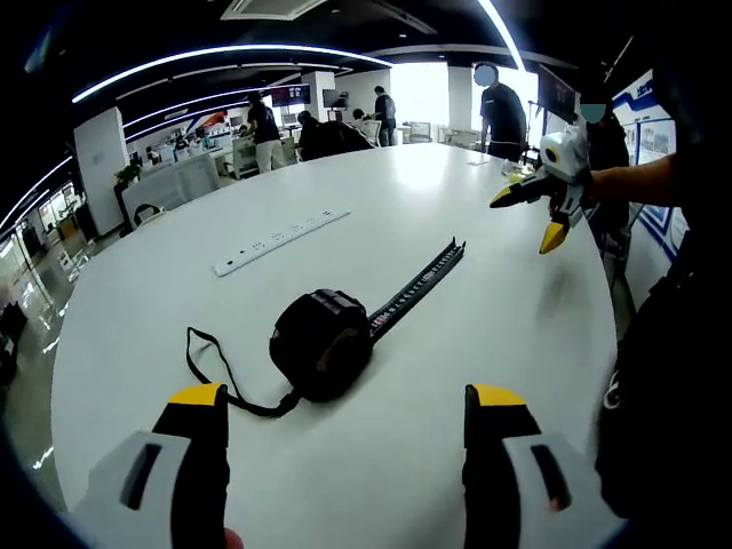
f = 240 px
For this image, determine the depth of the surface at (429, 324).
Its depth is about 0.261 metres.
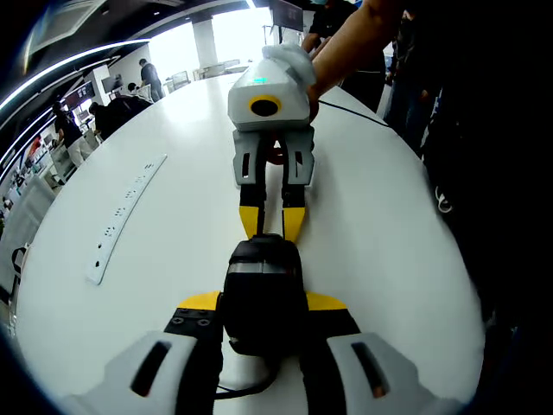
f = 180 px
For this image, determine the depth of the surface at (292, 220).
Its depth is about 0.176 metres.
